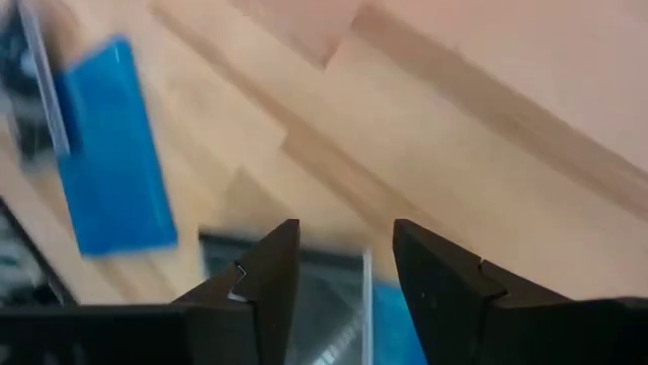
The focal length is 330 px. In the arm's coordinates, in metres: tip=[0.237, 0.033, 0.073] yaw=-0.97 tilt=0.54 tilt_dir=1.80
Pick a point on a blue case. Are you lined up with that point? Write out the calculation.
Blue case: at (111, 173)
Where the gripper would land: (414, 194)
Gap right in the image ≈ -0.255 m
Gap up in the image ≈ -0.005 m (measured parallel to the ground, though from here the point appears above the landing spot)
Image right, in the arm's axes = (cos(yaw), sin(yaw)) = (cos(-0.97), sin(-0.97)) = (0.565, -0.825)
Image up, in the arm's axes = (-sin(yaw), cos(yaw)) = (0.825, 0.565)
Move = gap right × image right + gap up × image up = -0.255 × (0.565, -0.825) + (-0.005) × (0.825, 0.565) = (-0.148, 0.208) m
Target = tip + move = (0.237, 0.033) + (-0.148, 0.208) = (0.089, 0.241) m
Length of the move = √((-0.148)² + 0.208²) = 0.255 m
Lined up (within 0.02 m)? 0.255 ≥ 0.02, so no
